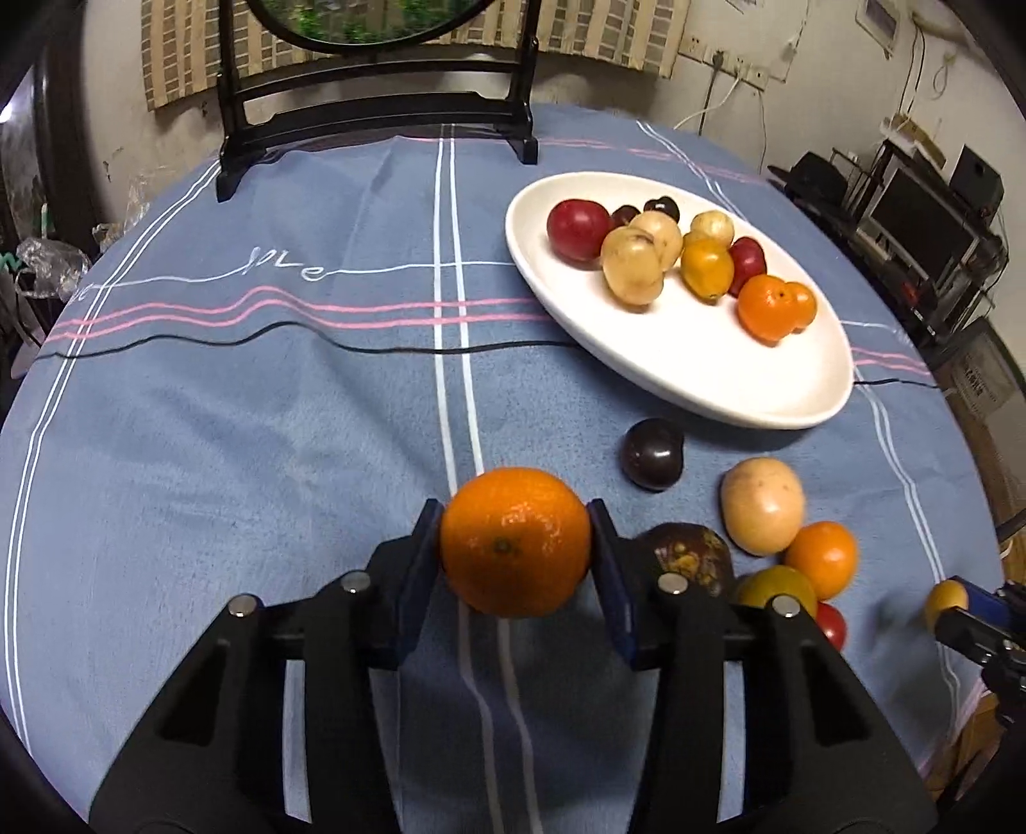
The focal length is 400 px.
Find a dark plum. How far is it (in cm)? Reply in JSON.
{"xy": [651, 454], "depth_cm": 15.6}
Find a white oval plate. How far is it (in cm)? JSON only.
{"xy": [757, 385], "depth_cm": 20.5}
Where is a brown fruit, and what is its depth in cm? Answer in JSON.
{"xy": [690, 557], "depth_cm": 12.6}
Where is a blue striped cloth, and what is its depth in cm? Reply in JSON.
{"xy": [257, 411], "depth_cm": 15.0}
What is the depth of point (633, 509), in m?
0.161
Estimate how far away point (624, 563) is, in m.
0.086
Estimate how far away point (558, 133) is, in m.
0.423
